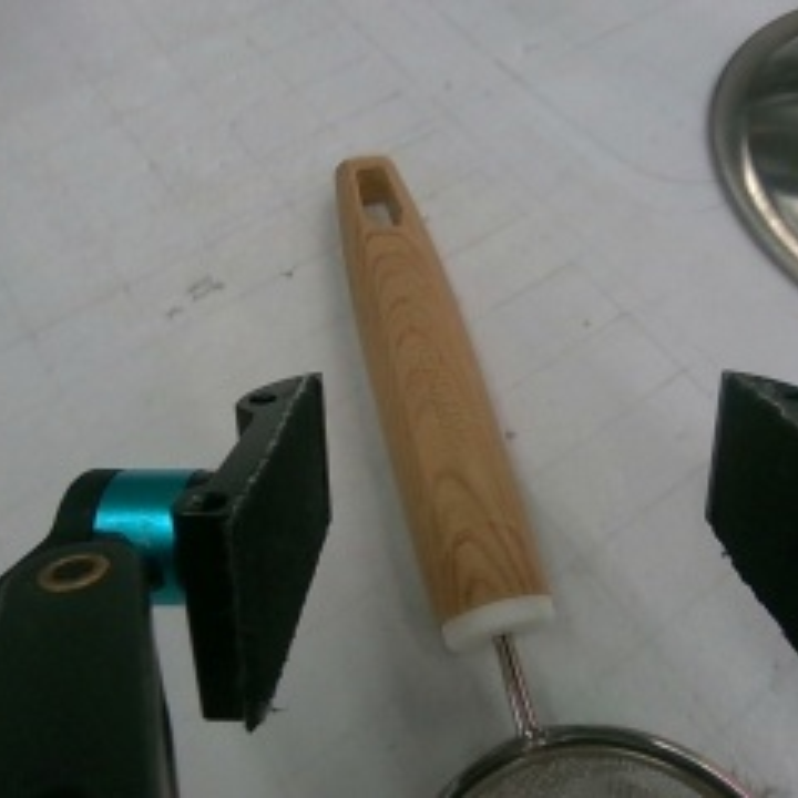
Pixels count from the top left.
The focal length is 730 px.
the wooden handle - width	0.021 m.
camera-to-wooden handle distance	0.124 m.
